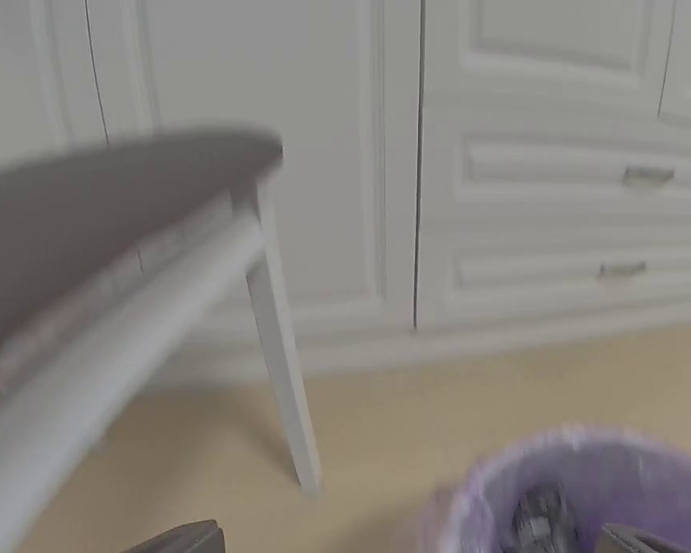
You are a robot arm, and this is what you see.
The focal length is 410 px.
Q: what is distance of the spot at column 426, row 326 to the camera
A rough figure will do.
A: 68 cm
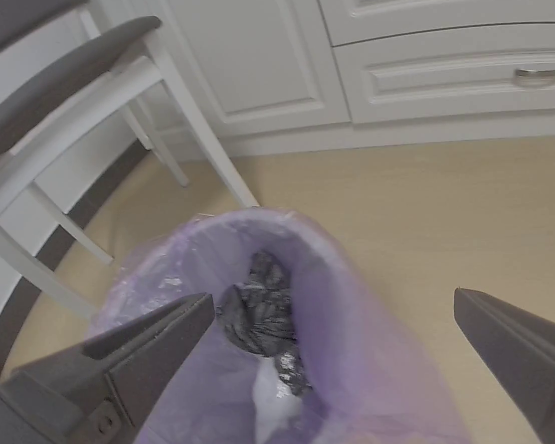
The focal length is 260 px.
Q: what is distance of the spot at column 392, row 74 to the camera
A rough figure will do.
A: 41 cm
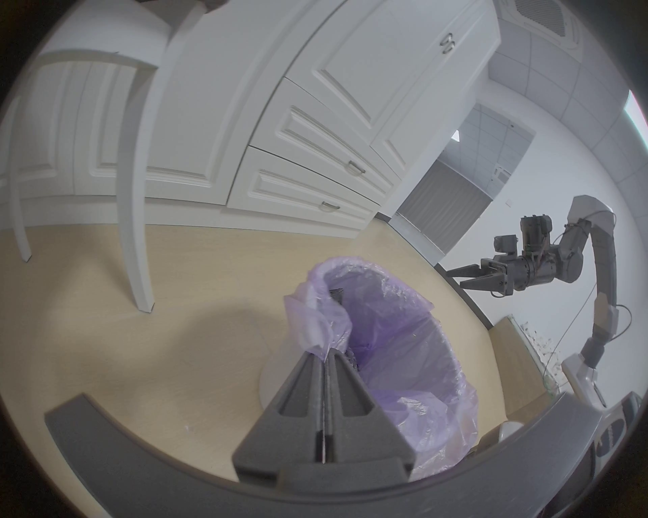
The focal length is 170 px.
Q: what is distance of the spot at column 255, row 292 to the camera
A rough figure will do.
A: 40 cm
